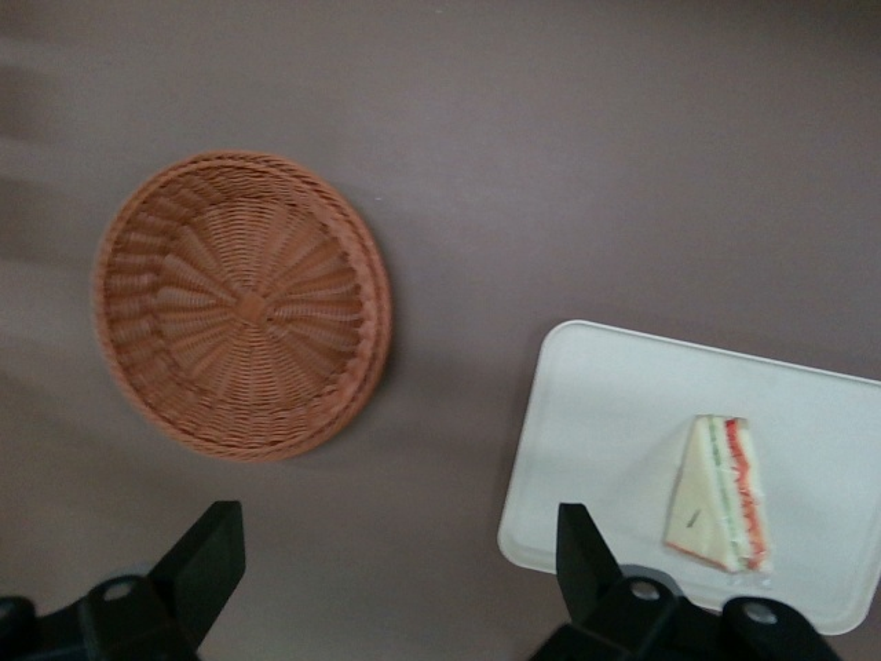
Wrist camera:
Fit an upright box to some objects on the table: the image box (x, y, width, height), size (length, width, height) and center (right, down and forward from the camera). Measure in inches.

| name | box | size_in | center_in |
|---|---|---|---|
| brown wicker basket | [95, 151, 296, 310] | [11.1, 11.1, 2.4] | [-7.3, -0.8, 20.6] |

